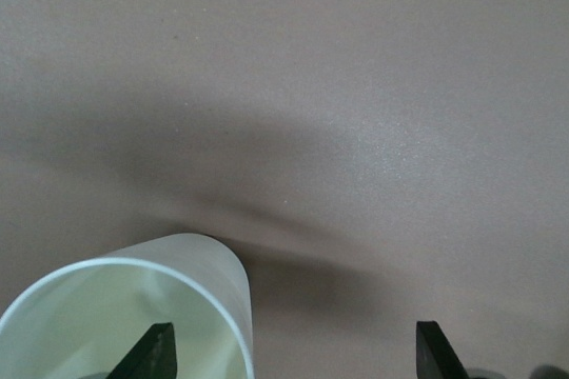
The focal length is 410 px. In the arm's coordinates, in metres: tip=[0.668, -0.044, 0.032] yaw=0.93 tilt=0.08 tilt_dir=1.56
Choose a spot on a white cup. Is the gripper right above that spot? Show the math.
White cup: at (67, 330)
Going straight down, the gripper lands at: (294, 296)
Error right in the picture ≈ -0.082 m
Error up in the picture ≈ 0.008 m, ignoring height (the point only appears below the landing spot because of the viewpoint)
Picture right, in the arm's axes = (cos(yaw), sin(yaw)) = (cos(0.93), sin(0.93)) = (0.598, 0.802)
Picture up, in the arm's axes = (-sin(yaw), cos(yaw)) = (-0.802, 0.598)
Move = error right × picture right + error up × picture up = -0.082 × (0.598, 0.802) + 0.008 × (-0.802, 0.598) = (-0.055, -0.061) m
Target = tip + move = (0.668, -0.044) + (-0.055, -0.061) = (0.613, -0.105) m
Distance to move = √((-0.055)² + (-0.061)²) = 0.082 m
Lined up (within 0.02 m)? 0.082 ≥ 0.02, so no
